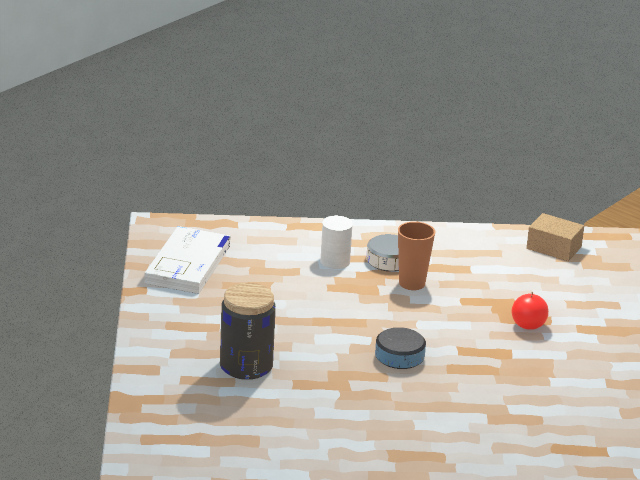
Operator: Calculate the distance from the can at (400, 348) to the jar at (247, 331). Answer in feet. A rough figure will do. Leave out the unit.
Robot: 1
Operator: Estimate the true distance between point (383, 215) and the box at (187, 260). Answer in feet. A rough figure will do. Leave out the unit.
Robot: 7
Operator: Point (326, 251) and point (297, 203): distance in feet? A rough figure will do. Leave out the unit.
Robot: 7
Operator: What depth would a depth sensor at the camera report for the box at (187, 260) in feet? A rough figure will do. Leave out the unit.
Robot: 12
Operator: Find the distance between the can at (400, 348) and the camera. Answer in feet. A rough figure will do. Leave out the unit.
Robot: 11
